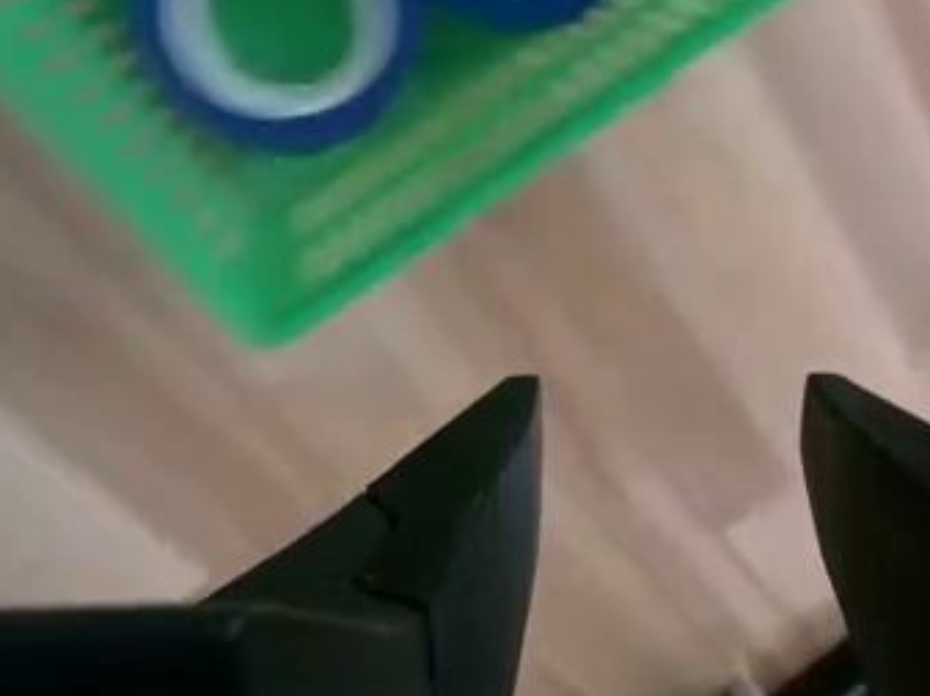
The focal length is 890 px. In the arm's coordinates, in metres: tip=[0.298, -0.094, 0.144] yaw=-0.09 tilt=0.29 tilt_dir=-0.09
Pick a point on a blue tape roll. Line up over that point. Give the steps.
Blue tape roll: at (304, 119)
Where the gripper would land: (520, 192)
Error right in the picture: about -0.045 m
Error up in the picture: about 0.013 m
Picture right, in the arm's axes = (cos(yaw), sin(yaw)) = (cos(-0.09), sin(-0.09)) = (0.996, -0.090)
Picture up, in the arm's axes = (-sin(yaw), cos(yaw)) = (0.090, 0.996)
Move = error right * picture right + error up * picture up = -0.045 * (0.996, -0.090) + 0.013 * (0.090, 0.996) = (-0.044, 0.017) m
New position = tip + move = (0.298, -0.094) + (-0.044, 0.017) = (0.254, -0.077) m
Length of the move = sqrt((-0.044)^2 + 0.017^2) = 0.047 m
Lined up already (within 0.02 m)? 0.047 >= 0.02, so no
